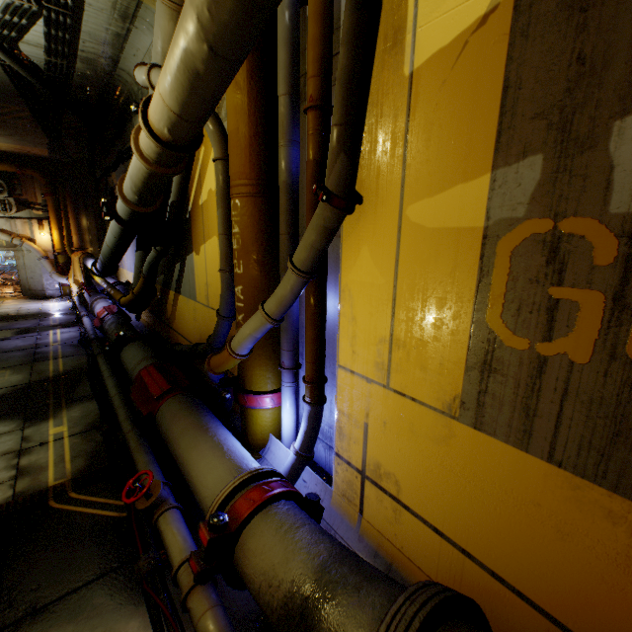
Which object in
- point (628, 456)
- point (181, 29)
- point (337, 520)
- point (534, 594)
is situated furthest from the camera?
point (337, 520)

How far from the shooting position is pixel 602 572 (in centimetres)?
179

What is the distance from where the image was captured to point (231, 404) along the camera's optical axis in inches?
224

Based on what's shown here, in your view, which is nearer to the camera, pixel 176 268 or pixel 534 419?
pixel 534 419

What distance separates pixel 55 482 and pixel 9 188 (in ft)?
60.8

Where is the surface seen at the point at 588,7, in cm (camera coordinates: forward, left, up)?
(153, -131, 149)

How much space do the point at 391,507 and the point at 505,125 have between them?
10.4 feet

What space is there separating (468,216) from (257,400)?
3548mm

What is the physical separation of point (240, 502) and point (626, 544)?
2.74 meters

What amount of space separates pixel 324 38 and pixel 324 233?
1974mm

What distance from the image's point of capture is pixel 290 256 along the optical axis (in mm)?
3061

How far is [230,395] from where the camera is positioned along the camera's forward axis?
4664 millimetres

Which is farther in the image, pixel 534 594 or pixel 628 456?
pixel 534 594

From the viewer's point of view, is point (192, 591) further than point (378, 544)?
No

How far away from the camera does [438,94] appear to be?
214 cm

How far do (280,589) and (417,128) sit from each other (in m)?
3.50

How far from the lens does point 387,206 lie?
258cm

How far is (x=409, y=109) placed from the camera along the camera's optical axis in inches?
91.3

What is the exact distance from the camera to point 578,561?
1873 millimetres

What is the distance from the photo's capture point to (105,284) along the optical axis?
32.8 feet

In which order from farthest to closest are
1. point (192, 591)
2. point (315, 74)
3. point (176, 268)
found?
point (176, 268) > point (315, 74) > point (192, 591)

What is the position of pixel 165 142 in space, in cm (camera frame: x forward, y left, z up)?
(335, 160, 184)

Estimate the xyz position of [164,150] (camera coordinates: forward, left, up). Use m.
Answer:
(3.37, 1.62, 1.76)
